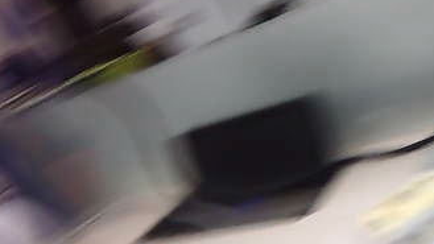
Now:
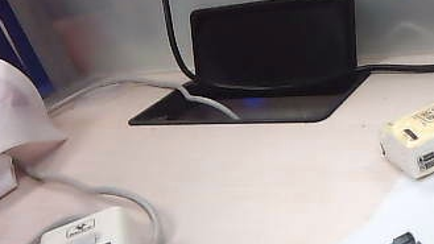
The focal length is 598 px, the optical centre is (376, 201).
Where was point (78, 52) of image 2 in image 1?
[84, 184]
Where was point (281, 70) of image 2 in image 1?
[270, 173]
